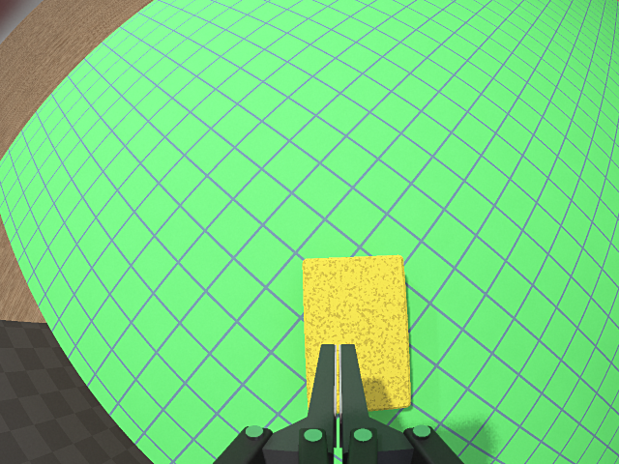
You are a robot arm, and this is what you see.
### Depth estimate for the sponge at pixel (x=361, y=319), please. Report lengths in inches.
7.7

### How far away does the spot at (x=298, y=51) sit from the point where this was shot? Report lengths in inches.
11.6

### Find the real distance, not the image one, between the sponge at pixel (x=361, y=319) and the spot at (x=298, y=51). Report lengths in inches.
10.5

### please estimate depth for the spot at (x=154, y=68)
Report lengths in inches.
12.0

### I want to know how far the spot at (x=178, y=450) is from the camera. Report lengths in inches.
8.0

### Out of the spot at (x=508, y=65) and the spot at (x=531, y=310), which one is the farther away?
spot at (x=508, y=65)

